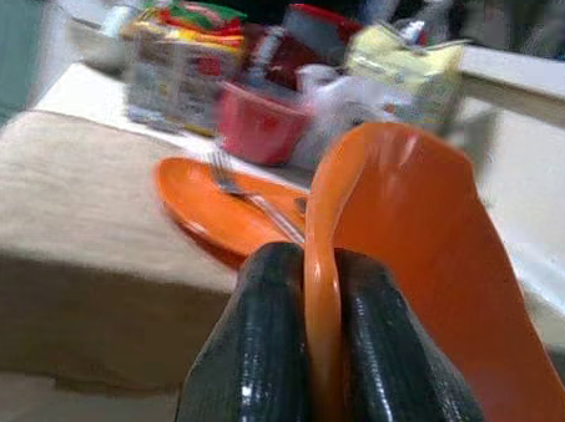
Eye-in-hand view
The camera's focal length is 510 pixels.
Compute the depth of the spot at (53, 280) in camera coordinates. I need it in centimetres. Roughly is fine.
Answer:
28
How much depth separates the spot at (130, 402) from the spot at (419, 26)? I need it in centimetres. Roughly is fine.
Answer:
43
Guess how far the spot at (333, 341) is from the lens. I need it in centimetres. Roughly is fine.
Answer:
7
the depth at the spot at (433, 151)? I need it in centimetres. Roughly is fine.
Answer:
16
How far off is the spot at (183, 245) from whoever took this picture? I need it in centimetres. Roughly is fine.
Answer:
36
